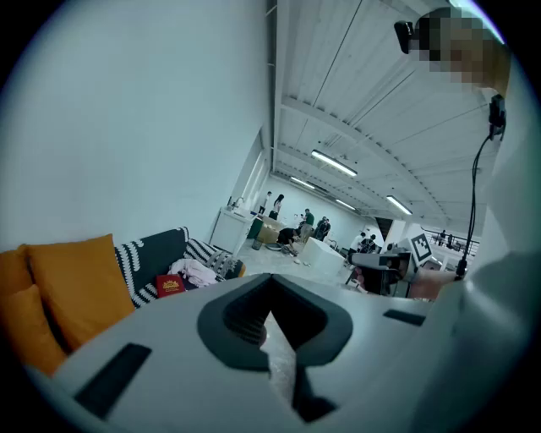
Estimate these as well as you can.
I want to know how far the book at [171, 286] is from the camera. Use a full sentence.
Answer:
The camera is separated from the book at [171, 286] by 0.62 m.
I want to know how far the point at [376, 202] is from the camera. Use a full sentence.
Answer:
The camera is separated from the point at [376, 202] by 4.01 m.
I want to know how far the point at [372, 231] is from the camera. Use a full sentence.
Answer:
The camera is separated from the point at [372, 231] by 4.85 m.
I want to know how far the point at [264, 171] is from the camera. Use a full sentence.
Answer:
The camera is separated from the point at [264, 171] by 4.70 m.
I want to know how far the point at [301, 174] is from the camera. Use a full sentence.
Answer:
The camera is separated from the point at [301, 174] by 5.02 m.
